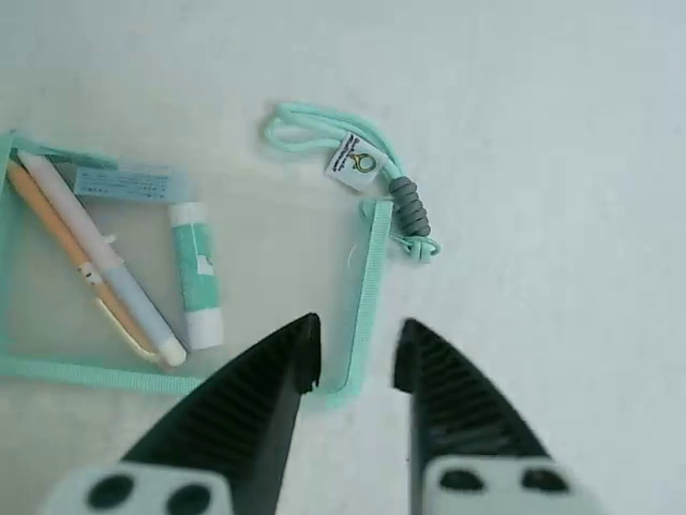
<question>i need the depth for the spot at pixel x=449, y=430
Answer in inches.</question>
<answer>3.5 in</answer>
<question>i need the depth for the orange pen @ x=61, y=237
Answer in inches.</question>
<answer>11.0 in</answer>
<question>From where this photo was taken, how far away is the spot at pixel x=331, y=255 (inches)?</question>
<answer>12.6 in</answer>
